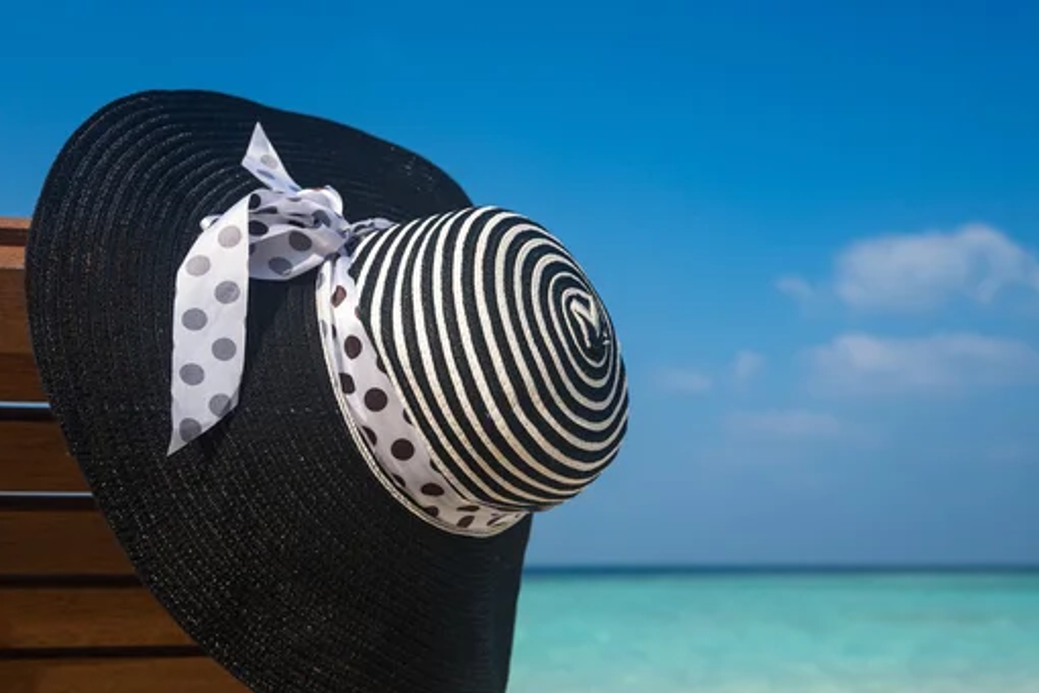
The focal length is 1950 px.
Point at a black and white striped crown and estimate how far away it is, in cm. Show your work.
Location: (498, 355)
Opposite edges: (416, 221), (579, 490)
Size in the image = √((579 - 416)² + (490 - 221)²) = 315 px
Actual size ≈ 17.3 cm
Depth = focal length × actual size / size in the image = 1950 × 17.3 / 315 = 107.1 cm
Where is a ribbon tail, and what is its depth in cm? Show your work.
Location: (210, 327)
Opposite edges: (192, 441), (237, 202)
Size in the image = √((237 - 192)² + (441 - 202)²) = 243 px
Actual size ≈ 13.4 cm
Depth = focal length × actual size / size in the image = 1950 × 13.4 / 243 = 107.5 cm
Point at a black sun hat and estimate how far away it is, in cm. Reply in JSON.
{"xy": [320, 404], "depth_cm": 110.5}
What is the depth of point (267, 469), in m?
1.091
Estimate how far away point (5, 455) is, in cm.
138.3
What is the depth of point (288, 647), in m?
1.092
